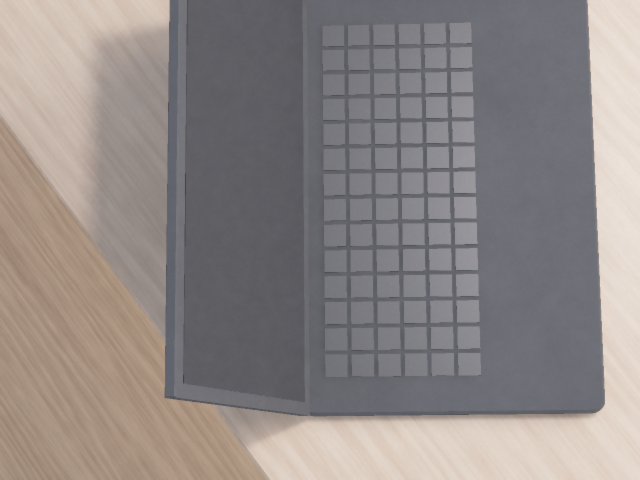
So how far is the laptop at (x=382, y=208) from pixel (x=336, y=393) in cm? A rough figure will do. Reply in plain English. Answer: The distance from the laptop at (x=382, y=208) to pixel (x=336, y=393) is 14 centimeters.
Compute the depth of the laptop at (x=382, y=208) in camera coordinates. Answer in cm. A rough figure will do. Reply in plain English. Answer: The laptop at (x=382, y=208) lies at roughly 104 centimeters from the camera.
How far off is pixel (x=423, y=193) from whoever took this picture in cm? A rough figure will do. Reply in plain English. Answer: Measured from the camera, pixel (x=423, y=193) is 105 centimeters away.
From the camera, how far is pixel (x=458, y=64) in cm? A rough figure will do. Reply in plain English. Answer: The camera depth at pixel (x=458, y=64) is 106 centimeters.
How far does pixel (x=336, y=393) lie from the point of view of this shot in cm? A rough figure will do. Reply in plain English. Answer: In camera coordinates, pixel (x=336, y=393) has a depth of 102 centimeters.
In this picture, how far from the camera is pixel (x=331, y=413) in cm? A rough figure will do. Reply in plain English. Answer: Measured from the camera, pixel (x=331, y=413) is 102 centimeters away.
What depth would a depth sensor at the camera report for pixel (x=433, y=298) in cm? A rough figure will do. Reply in plain English. Answer: Judging by eye, pixel (x=433, y=298) is 103 centimeters from the camera.
